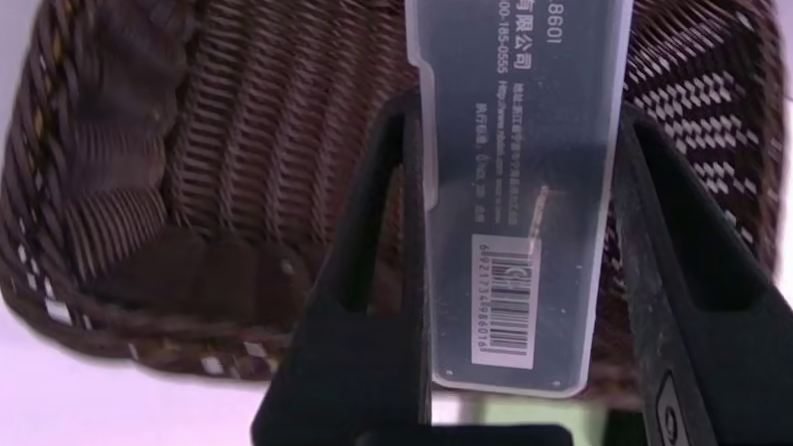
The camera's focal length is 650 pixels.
Operator: Determine the physical width of the barcode label.
Robot: roughly 1.6 cm
Operator: For the barcode label and the dark basket, whose distance to the camera is larger?
Robot: The dark basket, by depth.
